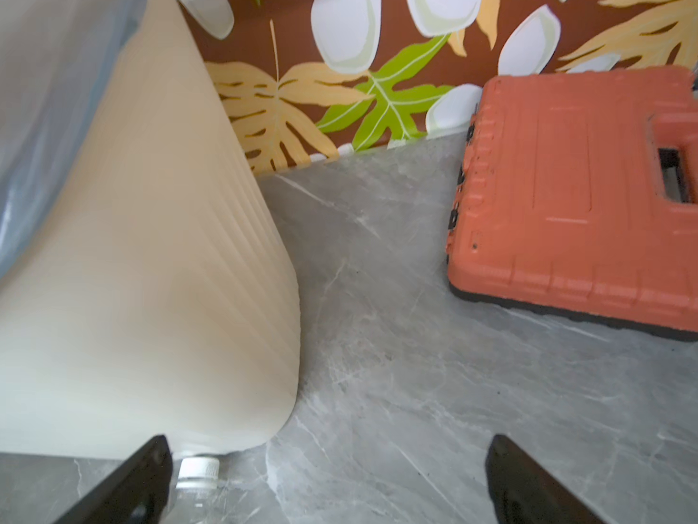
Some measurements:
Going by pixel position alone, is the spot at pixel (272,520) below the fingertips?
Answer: yes
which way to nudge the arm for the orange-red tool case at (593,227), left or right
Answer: right
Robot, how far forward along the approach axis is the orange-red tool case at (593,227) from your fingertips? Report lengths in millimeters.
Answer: 182
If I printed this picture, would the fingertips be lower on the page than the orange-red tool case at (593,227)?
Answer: yes
